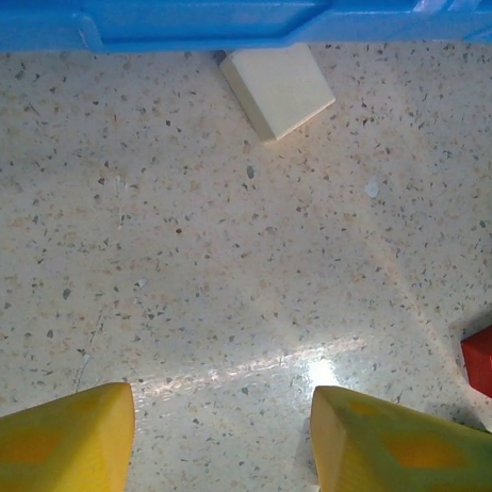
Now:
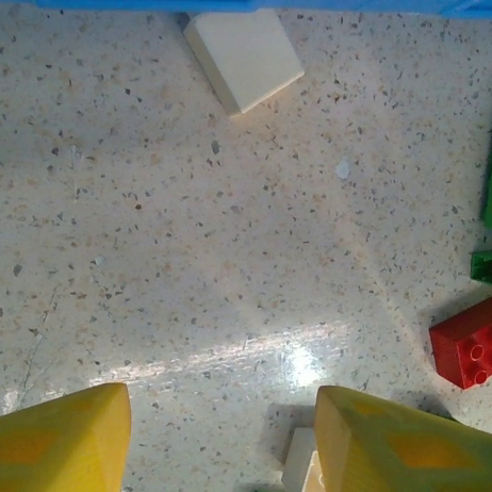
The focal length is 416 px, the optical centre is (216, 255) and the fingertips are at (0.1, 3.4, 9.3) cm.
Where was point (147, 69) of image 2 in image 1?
[185, 101]
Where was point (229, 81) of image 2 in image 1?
[264, 110]
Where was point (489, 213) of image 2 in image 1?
out of view
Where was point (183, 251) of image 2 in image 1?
[221, 272]
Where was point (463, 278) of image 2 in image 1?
out of view
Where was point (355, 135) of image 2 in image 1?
[383, 156]
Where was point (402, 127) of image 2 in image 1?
[428, 146]
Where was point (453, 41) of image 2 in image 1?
[475, 61]
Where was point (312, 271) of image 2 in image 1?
[344, 287]
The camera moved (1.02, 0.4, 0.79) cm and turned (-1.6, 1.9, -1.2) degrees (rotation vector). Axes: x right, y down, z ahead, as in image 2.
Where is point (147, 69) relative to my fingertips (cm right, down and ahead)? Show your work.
In image 1: (185, 101)
Lens distortion: small
With the camera's turn undone = (185, 101) rotated by (1.6, -1.9, 1.2) degrees = (174, 86)
Parallax in x = 174 - 147 = 27 px
Pixels from centre = 174 - 216 = -42 px
Depth = (focal length * move right - pixels from centre * move ahead) / parallax = (416 * 1.02 - (-42) * 0.79) / 27 = (424.32 - (-33.18)) / 27 = 457.5 / 27 = 16.9 cm
Right of the camera = (x - centre x) * depth / focal length = (147 - 216) * 16.9 / 416 = -2.8 cm
Down from the camera = (y - centre y) * depth / focal length = (69 - 255) * 16.9 / 416 = -7.6 cm
From the fingertips = (right, down, depth) - fingertips = (-2.8, -7.6, 16.9) - (0.1, 3.4, 9.3) = (-2.9, -11.0, 7.6) cm
Between the fingers? no
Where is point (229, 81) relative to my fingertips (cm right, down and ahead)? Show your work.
In image 1: (264, 110)
Lens distortion: small
With the camera's turn undone = (264, 110) rotated by (1.6, -1.9, 1.2) degrees = (254, 98)
Parallax in x = 254 - 229 = 25 px
Pixels from centre = 254 - 216 = 38 px
Depth = (focal length * move right - pixels from centre * move ahead) / parallax = (416 * 1.02 - 38 * 0.79) / 25 = (424.32 - 30.02) / 25 = 394.3 / 25 = 15.8 cm
Right of the camera = (x - centre x) * depth / focal length = (229 - 216) * 15.8 / 416 = 0.5 cm
Down from the camera = (y - centre y) * depth / focal length = (81 - 255) * 15.8 / 416 = -6.6 cm
From the fingertips = (right, down, depth) - fingertips = (0.5, -6.6, 15.8) - (0.1, 3.4, 9.3) = (0.4, -10.0, 6.5) cm
Between the fingers? no
